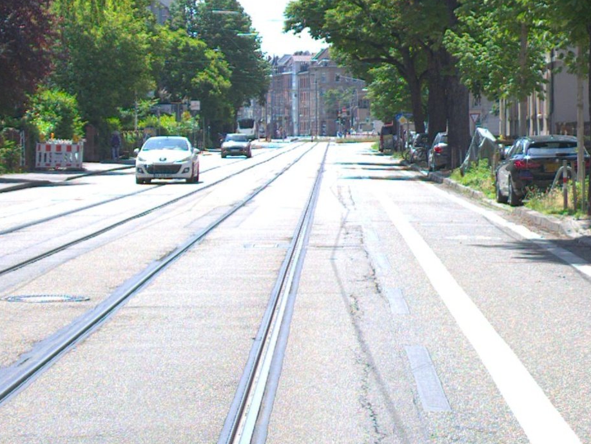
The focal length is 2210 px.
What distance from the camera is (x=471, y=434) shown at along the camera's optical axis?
447 inches

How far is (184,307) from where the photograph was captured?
19253mm

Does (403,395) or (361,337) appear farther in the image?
(361,337)

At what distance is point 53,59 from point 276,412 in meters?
57.9

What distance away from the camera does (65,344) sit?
16.1 metres

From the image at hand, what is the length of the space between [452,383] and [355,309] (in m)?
5.83

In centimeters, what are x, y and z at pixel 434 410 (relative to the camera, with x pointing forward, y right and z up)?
(1232, 77, -104)

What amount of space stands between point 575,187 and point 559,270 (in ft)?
56.1

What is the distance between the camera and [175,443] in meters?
10.9

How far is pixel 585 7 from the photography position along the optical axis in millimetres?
33532

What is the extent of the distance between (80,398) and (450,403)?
2130 mm

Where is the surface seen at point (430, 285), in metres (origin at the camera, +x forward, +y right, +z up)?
(22.41, 1.37, -0.64)

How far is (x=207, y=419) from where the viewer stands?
11796 mm

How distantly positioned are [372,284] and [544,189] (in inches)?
747

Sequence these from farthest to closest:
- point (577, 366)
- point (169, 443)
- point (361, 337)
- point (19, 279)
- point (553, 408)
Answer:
point (19, 279)
point (361, 337)
point (577, 366)
point (553, 408)
point (169, 443)

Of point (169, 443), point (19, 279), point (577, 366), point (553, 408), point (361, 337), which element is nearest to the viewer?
point (169, 443)

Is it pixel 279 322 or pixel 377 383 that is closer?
pixel 377 383

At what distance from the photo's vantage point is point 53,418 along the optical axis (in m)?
11.9

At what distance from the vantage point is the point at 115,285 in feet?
71.8

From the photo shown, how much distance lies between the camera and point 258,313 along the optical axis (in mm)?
18642

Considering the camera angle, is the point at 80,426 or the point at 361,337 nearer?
the point at 80,426

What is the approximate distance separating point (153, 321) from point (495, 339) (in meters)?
2.99

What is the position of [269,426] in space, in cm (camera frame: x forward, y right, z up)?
(1154, -14, -105)
